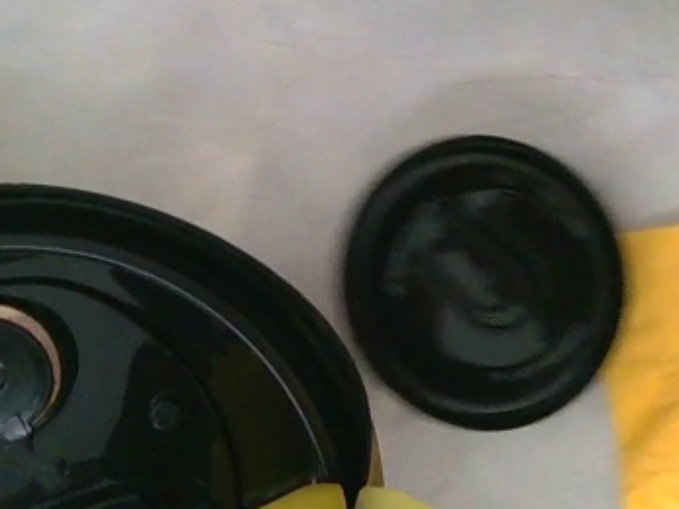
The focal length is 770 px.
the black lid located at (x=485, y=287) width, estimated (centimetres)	8.5
